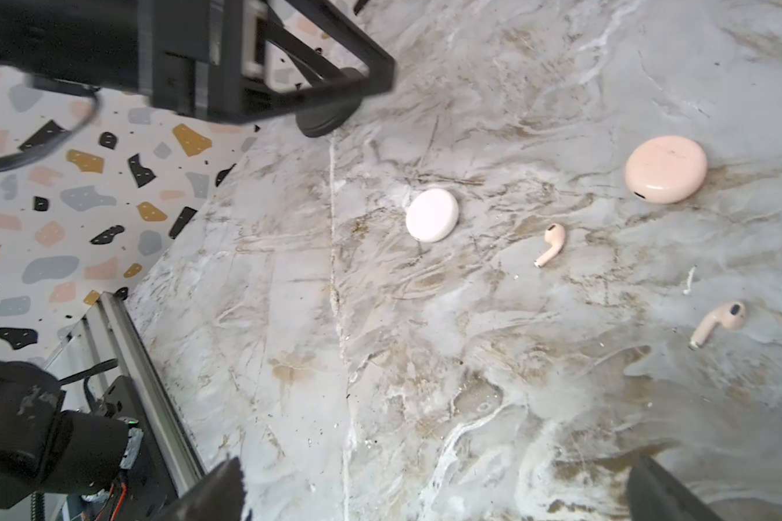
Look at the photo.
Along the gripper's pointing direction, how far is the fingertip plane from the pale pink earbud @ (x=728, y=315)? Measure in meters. approximately 0.113 m
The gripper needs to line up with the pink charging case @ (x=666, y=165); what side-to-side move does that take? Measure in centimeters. right 16.0 cm
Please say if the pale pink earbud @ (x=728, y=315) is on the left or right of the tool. right
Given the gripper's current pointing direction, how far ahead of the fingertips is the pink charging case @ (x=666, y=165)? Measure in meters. approximately 0.199 m
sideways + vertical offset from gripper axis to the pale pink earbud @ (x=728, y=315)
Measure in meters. right 0.162 m, down 0.036 m
